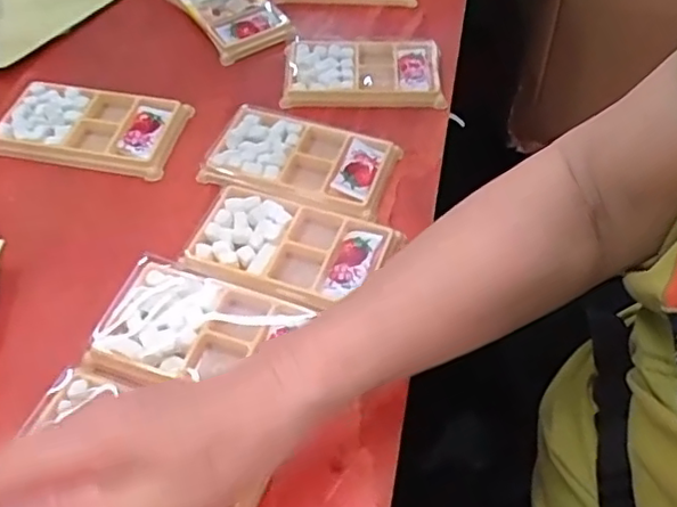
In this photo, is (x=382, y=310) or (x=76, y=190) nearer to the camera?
(x=382, y=310)

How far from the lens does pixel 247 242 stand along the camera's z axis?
466 millimetres

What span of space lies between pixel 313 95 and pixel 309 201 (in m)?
0.119

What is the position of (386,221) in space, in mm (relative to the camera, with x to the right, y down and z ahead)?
(36, -24, 491)

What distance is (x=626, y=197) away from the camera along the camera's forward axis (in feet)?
1.120

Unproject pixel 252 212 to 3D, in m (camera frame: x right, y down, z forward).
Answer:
(-0.060, -0.030, 0.481)

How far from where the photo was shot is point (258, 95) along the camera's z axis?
0.586 m

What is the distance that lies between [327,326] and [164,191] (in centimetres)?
23.7

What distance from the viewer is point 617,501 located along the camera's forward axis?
14.37 inches

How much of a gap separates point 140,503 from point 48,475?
0.035 metres

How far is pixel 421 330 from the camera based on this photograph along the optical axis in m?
0.339

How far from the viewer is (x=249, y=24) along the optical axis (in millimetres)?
615

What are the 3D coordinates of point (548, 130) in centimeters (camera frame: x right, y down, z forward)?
(32.3, -18.9, 99.8)

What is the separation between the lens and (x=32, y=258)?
0.481 m

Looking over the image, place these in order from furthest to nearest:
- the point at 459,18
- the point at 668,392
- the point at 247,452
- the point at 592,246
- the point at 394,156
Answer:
the point at 459,18, the point at 394,156, the point at 592,246, the point at 668,392, the point at 247,452

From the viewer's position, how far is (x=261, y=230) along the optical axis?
1.539 feet

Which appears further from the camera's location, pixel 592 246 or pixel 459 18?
pixel 459 18

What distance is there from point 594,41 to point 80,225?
71.0 centimetres

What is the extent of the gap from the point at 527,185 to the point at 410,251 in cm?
7.6

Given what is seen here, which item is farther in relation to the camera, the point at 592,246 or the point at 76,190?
the point at 76,190

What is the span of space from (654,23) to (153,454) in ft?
2.816

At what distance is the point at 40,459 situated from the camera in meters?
0.271

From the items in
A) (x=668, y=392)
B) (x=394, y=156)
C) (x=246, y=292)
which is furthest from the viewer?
(x=394, y=156)
